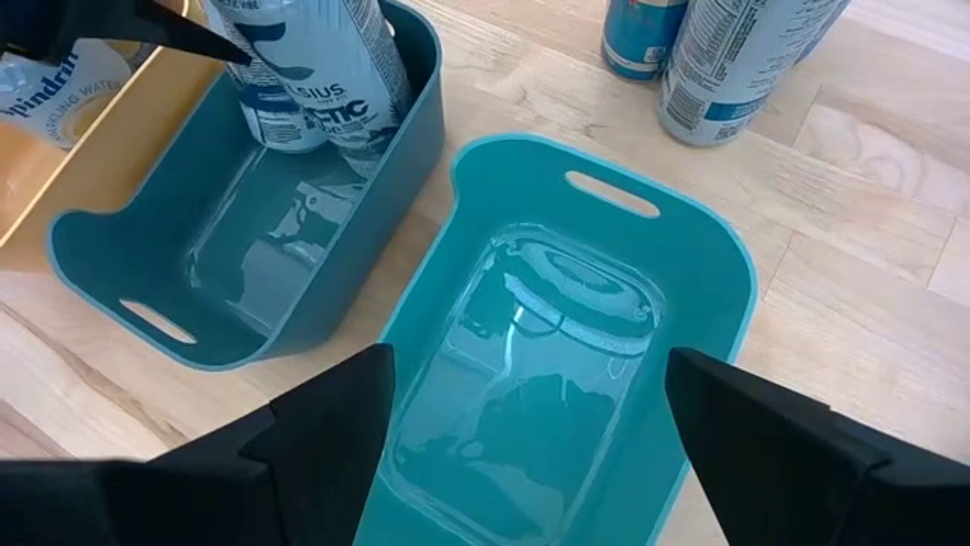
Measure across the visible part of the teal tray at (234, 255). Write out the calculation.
Actual size ≈ 14.6 cm
Edge pixels: (202, 101), (360, 285)
Apparent size = √((360 − 202)² + (285 − 101)²) = 243 px
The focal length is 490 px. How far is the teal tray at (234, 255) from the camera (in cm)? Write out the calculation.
Depth = focal length × actual size / apparent size = 490 × 14.6 / 243 = 29.4 cm
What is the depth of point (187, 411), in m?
0.30
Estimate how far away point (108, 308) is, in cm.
23.0
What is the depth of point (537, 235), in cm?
29.1
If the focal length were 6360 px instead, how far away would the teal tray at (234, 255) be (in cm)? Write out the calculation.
Depth = focal length × actual size / apparent size = 6360 × 14.6 / 243 = 382.1 cm
